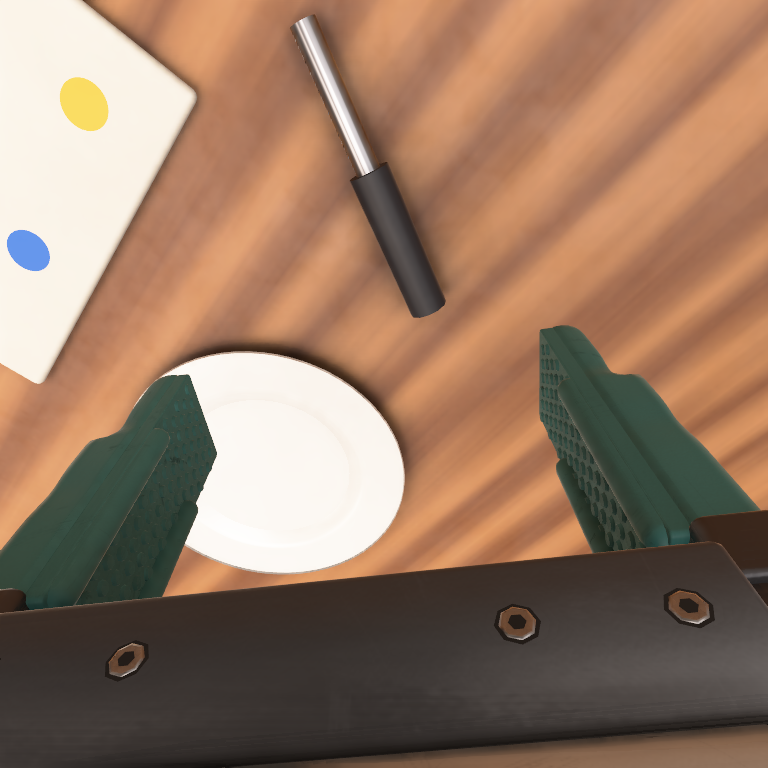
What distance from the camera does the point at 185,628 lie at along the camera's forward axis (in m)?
0.063

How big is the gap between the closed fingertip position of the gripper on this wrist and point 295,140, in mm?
165

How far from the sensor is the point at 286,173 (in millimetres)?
268

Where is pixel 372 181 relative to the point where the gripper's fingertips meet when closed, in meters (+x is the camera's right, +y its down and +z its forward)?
(-0.001, -0.096, 0.096)

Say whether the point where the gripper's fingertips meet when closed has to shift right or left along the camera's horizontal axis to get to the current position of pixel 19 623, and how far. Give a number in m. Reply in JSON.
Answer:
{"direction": "left", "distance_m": 0.041}

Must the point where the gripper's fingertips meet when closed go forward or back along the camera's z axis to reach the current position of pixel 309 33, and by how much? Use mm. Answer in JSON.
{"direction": "forward", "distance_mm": 72}

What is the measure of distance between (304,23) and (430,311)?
137mm

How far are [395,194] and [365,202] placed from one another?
0.015 metres

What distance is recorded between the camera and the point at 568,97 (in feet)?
0.810

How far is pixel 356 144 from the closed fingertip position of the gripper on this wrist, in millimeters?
145

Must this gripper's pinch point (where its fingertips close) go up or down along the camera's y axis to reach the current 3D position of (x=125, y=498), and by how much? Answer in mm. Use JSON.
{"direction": "down", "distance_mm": 19}

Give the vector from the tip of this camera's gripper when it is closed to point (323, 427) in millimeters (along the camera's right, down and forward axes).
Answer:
(-33, 24, 184)

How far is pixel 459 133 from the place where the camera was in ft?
0.840

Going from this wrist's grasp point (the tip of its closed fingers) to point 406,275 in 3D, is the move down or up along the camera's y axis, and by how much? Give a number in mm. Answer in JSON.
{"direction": "up", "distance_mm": 57}

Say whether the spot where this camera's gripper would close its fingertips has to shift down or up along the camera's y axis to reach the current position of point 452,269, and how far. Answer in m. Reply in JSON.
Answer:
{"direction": "up", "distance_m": 0.064}

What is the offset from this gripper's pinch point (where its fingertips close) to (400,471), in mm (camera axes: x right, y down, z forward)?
(15, 52, 190)

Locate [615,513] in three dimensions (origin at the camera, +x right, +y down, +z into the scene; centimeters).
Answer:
(4.3, 2.4, 10.1)

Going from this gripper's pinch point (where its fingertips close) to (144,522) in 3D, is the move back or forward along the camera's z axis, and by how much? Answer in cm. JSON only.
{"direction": "back", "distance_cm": 3.6}

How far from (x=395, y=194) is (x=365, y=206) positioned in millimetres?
15

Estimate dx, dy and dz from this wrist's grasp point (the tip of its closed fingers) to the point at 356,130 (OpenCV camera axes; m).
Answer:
(-0.008, -0.117, 0.090)
